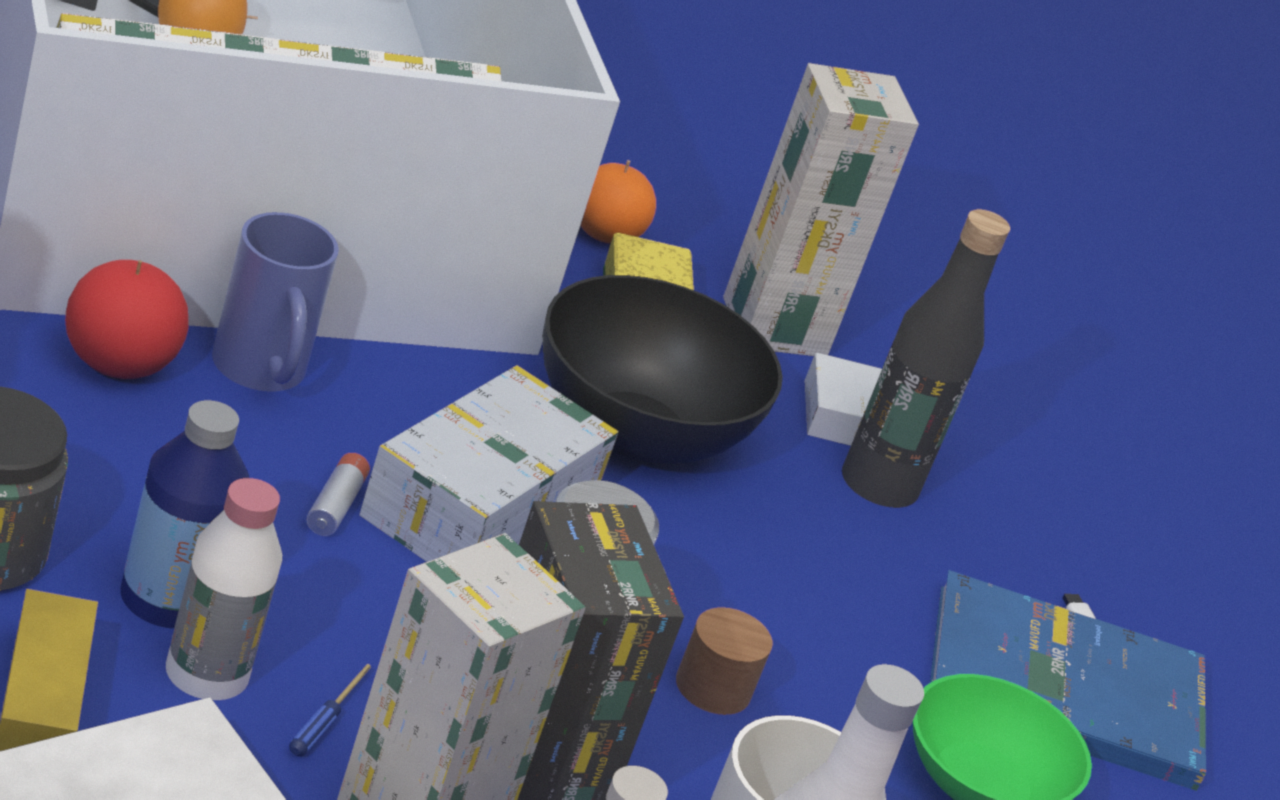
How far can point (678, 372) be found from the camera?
6.974 ft

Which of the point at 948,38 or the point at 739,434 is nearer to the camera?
the point at 739,434

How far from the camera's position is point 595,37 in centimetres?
254.4

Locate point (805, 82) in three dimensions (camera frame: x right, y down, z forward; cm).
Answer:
(12.2, -23.4, 214.0)

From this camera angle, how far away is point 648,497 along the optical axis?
202.1 cm

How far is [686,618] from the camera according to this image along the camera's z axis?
6.314 feet

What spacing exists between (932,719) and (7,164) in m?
0.71

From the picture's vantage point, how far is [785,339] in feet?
7.25

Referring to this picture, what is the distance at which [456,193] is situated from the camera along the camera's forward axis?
2016 mm

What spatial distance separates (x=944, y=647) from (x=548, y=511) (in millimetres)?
382

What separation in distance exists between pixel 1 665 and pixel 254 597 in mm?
157

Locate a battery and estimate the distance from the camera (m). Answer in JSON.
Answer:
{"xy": [338, 494], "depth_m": 1.892}

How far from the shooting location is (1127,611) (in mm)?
2074

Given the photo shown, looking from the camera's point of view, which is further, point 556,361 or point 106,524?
point 556,361

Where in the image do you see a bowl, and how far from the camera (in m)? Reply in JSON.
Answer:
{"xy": [998, 742], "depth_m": 1.900}

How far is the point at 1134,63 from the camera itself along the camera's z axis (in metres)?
2.81

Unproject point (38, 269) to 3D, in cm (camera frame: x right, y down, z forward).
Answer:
(-40.9, -8.9, 197.2)

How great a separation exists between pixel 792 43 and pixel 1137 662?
842 mm
